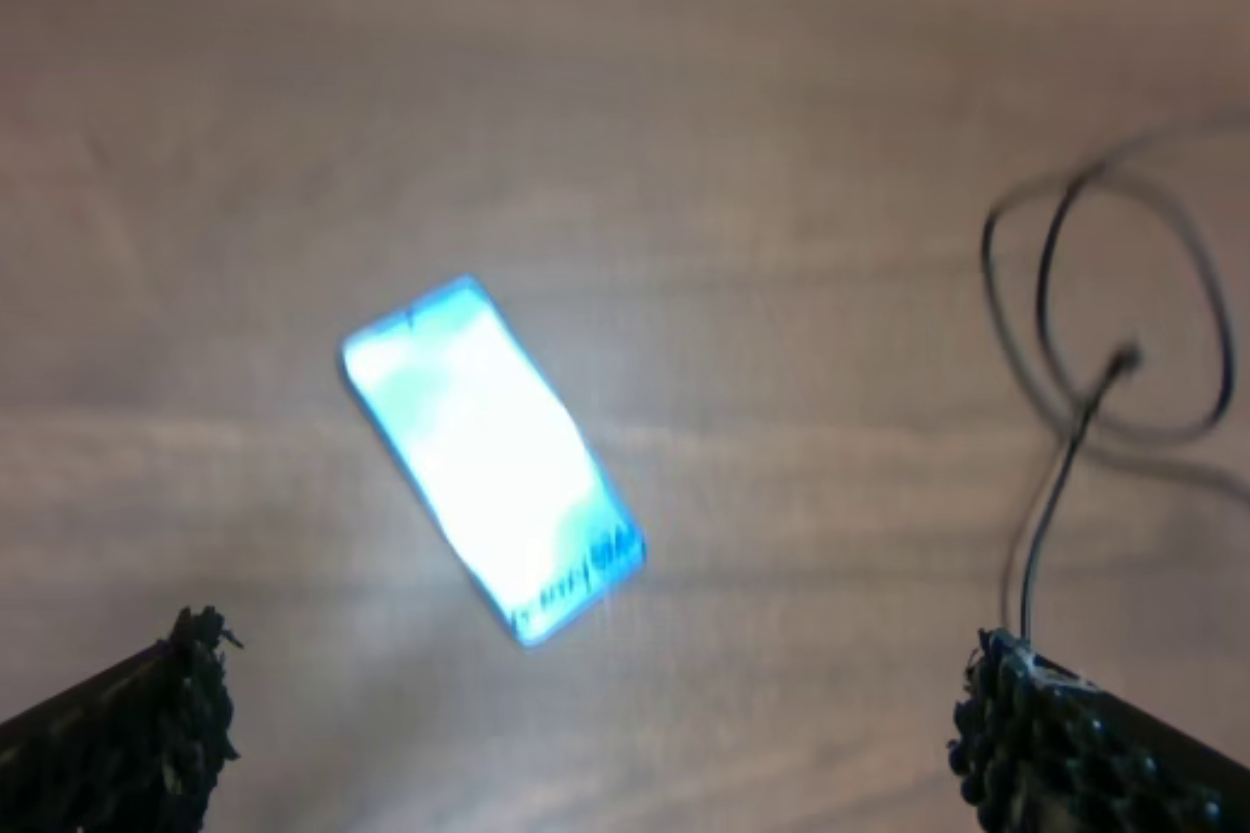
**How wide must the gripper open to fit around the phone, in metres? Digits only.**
0.077

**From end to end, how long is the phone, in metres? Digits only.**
0.163

